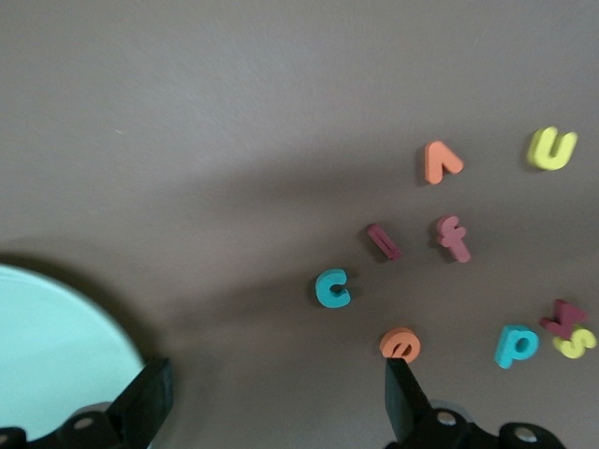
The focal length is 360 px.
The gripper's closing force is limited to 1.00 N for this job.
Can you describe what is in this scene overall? Several colorful toy letters are scattered over the right side of a plain grey surface. Part of a pale turquoise object shows at the lower left. Two dark gripper fingers reach in from the bottom edge.
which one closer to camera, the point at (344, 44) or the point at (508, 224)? the point at (344, 44)
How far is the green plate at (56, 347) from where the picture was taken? 22.9cm
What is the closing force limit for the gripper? 1.00 N
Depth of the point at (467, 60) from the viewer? 21.4cm
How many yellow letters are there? There are two yellow letters.
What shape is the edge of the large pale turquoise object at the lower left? Its edge is curved, like part of a circle.
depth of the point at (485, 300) 25.2cm
